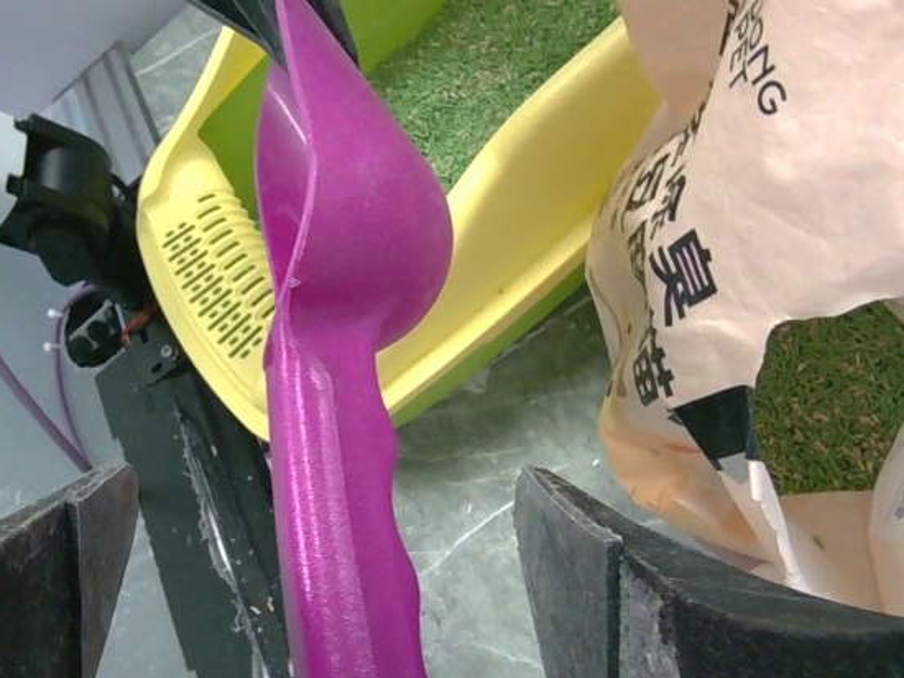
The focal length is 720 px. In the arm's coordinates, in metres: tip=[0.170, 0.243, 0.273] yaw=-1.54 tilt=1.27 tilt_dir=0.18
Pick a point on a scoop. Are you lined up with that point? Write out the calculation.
Scoop: pixel (352, 201)
Where the gripper would land if lowered vertically: (325, 479)
Error right in the image ≈ 0.016 m
Error up in the image ≈ 0.053 m
Image right, in the arm's axes = (cos(yaw), sin(yaw)) = (cos(-1.54), sin(-1.54)) = (0.031, -1.000)
Image up, in the arm's axes = (-sin(yaw), cos(yaw)) = (1.000, 0.031)
Move = error right × image right + error up × image up = 0.016 × (0.031, -1.000) + 0.053 × (1.000, 0.031) = (0.053, -0.014) m
New position = tip + move = (0.170, 0.243) + (0.053, -0.014) = (0.223, 0.229) m
Length of the move = √(0.053² + (-0.014)²) = 0.055 m
Lined up (within 0.02 m)? 0.055 ≥ 0.02, so no
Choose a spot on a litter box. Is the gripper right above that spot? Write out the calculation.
Litter box: pixel (531, 189)
Where the gripper would land if lowered vertically: (325, 479)
Error right in the image ≈ 0.025 m
Error up in the image ≈ 0.159 m
Image right, in the arm's axes = (cos(yaw), sin(yaw)) = (cos(-1.54), sin(-1.54)) = (0.031, -1.000)
Image up, in the arm's axes = (-sin(yaw), cos(yaw)) = (1.000, 0.031)
Move = error right × image right + error up × image up = 0.025 × (0.031, -1.000) + 0.159 × (1.000, 0.031) = (0.160, -0.020) m
New position = tip + move = (0.170, 0.243) + (0.160, -0.020) = (0.330, 0.223) m
Length of the move = √(0.160² + (-0.020)²) = 0.161 m
Lined up (within 0.02 m)? 0.161 ≥ 0.02, so no
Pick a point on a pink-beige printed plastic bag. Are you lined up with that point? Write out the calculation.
Pink-beige printed plastic bag: pixel (825, 189)
Where the gripper would land if lowered vertically: (325, 479)
Error right in the image ≈ 0.105 m
Error up in the image ≈ 0.058 m
Image right, in the arm's axes = (cos(yaw), sin(yaw)) = (cos(-1.54), sin(-1.54)) = (0.031, -1.000)
Image up, in the arm's axes = (-sin(yaw), cos(yaw)) = (1.000, 0.031)
Move = error right × image right + error up × image up = 0.105 × (0.031, -1.000) + 0.058 × (1.000, 0.031) = (0.061, -0.103) m
New position = tip + move = (0.170, 0.243) + (0.061, -0.103) = (0.231, 0.140) m
Length of the move = √(0.061² + (-0.103)²) = 0.120 m
Lined up (within 0.02 m)? 0.120 ≥ 0.02, so no
